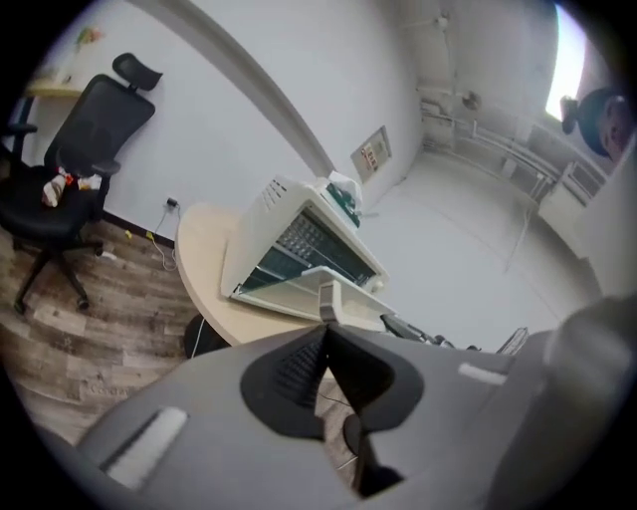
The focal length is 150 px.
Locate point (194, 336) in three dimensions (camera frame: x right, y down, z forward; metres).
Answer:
(-0.749, 0.487, 0.661)

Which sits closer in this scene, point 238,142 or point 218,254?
point 218,254

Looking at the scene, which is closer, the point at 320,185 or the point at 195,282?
the point at 195,282

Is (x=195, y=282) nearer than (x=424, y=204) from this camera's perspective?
Yes

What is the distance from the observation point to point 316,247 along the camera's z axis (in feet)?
1.075

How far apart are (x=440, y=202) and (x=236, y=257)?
2.194 metres

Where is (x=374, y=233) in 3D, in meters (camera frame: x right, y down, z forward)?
(0.685, -0.262, 1.847)

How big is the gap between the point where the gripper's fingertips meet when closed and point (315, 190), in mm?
186

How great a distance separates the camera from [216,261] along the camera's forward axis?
32.8 centimetres

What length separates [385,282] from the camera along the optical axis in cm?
47.1

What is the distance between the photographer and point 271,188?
32.9cm

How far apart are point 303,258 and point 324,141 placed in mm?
1170

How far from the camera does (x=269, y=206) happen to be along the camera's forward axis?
269 millimetres

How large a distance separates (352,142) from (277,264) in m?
1.413

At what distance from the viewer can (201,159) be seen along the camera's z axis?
2.441ft

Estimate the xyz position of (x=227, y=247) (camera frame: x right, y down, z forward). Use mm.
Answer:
(-256, -18, 370)

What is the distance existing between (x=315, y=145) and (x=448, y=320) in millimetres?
2088

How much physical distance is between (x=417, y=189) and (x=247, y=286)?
226.0 centimetres

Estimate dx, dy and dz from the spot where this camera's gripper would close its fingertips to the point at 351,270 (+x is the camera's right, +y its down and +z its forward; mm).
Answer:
(81, -6, 316)

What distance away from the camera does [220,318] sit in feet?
0.745

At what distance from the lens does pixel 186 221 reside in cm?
32.9

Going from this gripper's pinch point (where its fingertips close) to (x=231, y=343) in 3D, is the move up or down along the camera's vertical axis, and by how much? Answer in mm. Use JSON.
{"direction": "down", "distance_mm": 107}

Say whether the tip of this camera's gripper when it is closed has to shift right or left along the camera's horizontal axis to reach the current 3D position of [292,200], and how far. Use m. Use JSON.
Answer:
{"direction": "left", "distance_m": 0.052}

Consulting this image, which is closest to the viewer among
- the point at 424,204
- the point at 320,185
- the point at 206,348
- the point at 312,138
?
the point at 320,185

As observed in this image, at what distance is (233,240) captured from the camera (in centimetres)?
36.0

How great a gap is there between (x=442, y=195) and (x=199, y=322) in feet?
8.982

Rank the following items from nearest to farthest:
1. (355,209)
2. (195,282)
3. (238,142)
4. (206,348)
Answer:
1. (195,282)
2. (355,209)
3. (206,348)
4. (238,142)
